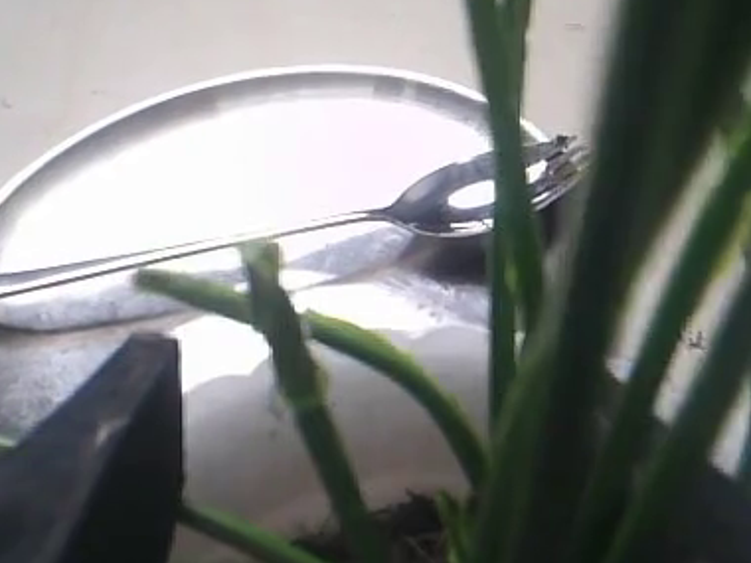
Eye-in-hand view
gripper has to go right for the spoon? yes
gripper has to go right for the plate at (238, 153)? no
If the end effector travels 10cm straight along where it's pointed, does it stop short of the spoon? yes
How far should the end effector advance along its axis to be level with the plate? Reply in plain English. Still 26.3cm.
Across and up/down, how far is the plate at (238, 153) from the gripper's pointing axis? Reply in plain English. It's 4.4cm to the left and 6.6cm down in the gripper's frame.
